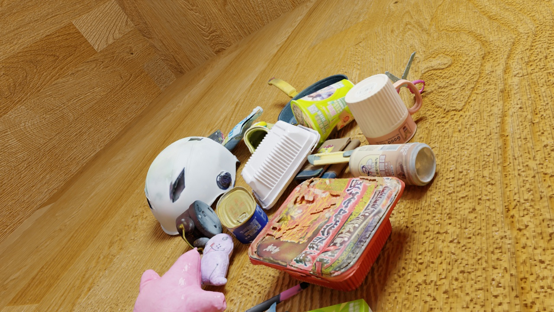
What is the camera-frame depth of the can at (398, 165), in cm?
58.0
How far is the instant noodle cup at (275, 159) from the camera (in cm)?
77.0
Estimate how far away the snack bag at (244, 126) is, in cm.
104.1
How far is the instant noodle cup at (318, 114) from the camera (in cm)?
81.6
